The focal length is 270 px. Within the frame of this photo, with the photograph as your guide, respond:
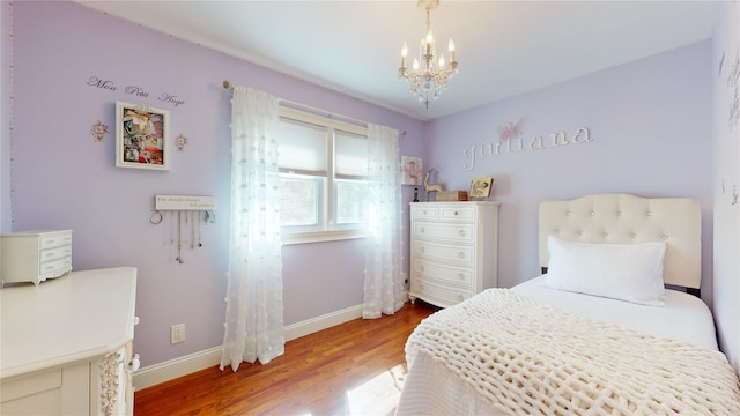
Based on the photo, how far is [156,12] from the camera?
169cm

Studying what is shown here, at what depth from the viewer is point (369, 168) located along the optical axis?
298 cm

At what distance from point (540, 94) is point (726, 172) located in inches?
67.5

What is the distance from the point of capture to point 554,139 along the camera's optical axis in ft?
8.45

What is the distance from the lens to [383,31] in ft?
6.07

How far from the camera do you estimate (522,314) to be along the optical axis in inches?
55.7

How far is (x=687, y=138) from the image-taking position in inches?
76.9

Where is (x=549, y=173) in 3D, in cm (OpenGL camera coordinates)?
(171, 32, -261)

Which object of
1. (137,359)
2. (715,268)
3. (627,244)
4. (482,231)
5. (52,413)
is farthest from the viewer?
(482,231)

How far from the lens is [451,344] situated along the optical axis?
1.21 meters

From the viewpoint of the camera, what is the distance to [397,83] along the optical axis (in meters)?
2.62

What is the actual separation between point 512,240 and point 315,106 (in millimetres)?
2400

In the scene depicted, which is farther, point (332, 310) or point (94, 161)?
point (332, 310)

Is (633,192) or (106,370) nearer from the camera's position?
(106,370)

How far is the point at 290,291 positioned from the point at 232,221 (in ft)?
2.76

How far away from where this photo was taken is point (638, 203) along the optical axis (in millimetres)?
2051

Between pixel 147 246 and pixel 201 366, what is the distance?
0.96m

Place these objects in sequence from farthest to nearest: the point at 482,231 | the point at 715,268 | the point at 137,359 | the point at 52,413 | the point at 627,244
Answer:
the point at 482,231 → the point at 627,244 → the point at 715,268 → the point at 137,359 → the point at 52,413

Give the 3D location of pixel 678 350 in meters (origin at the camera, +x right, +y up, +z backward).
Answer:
(1.20, -0.56, -1.07)

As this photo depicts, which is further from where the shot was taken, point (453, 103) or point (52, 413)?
point (453, 103)

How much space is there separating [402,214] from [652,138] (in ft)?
7.41

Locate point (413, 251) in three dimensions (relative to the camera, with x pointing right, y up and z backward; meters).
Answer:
(0.52, -0.52, -3.30)

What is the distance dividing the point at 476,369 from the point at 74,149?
7.90 feet
